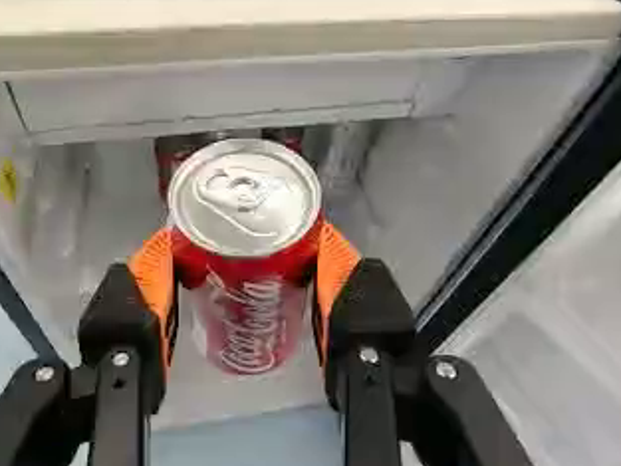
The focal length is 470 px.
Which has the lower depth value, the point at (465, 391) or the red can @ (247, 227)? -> The point at (465, 391)
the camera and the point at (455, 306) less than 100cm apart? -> Yes
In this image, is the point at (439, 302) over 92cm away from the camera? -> No
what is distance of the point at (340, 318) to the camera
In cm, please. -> 14.5cm
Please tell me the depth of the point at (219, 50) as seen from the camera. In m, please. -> 0.229m
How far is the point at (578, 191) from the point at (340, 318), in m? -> 0.300m
